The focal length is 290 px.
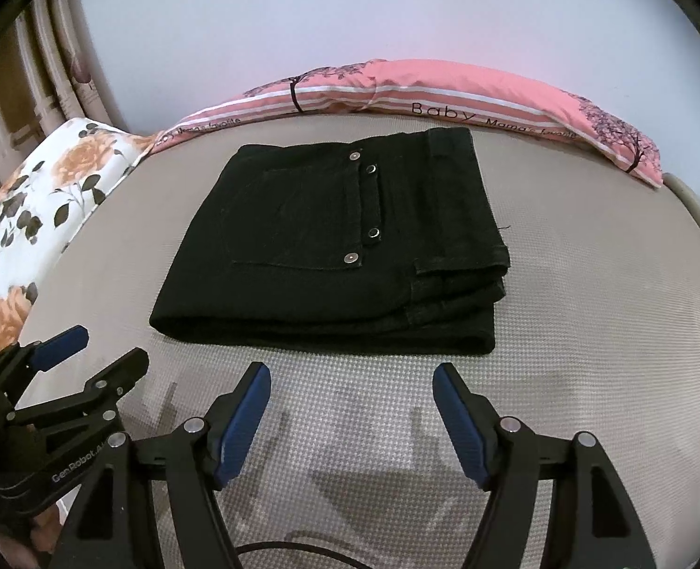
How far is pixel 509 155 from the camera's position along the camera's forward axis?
0.308 metres

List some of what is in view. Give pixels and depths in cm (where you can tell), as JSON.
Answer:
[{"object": "pants", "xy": [334, 241], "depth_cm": 20.3}, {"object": "black cable", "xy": [303, 546]}]

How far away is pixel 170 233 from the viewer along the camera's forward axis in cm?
29.2

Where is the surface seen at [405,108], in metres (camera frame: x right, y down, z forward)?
(0.083, -0.265, 0.371)

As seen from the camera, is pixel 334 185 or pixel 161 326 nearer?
pixel 161 326

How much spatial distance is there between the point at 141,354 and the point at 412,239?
7.58 inches

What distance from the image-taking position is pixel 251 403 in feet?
0.304

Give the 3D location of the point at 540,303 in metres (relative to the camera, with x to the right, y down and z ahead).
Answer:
(0.146, 0.013, 0.186)

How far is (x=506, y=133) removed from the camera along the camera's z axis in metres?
0.345

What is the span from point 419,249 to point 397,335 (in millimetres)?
57

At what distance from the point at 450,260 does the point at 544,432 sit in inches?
4.96

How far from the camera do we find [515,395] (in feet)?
0.496

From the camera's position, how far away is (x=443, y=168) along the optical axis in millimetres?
198

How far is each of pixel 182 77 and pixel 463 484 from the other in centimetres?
96.9

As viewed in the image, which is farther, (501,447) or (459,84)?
(459,84)

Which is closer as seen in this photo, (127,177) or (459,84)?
(459,84)

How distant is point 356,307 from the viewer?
0.558ft

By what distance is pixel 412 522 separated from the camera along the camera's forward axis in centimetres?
11.7
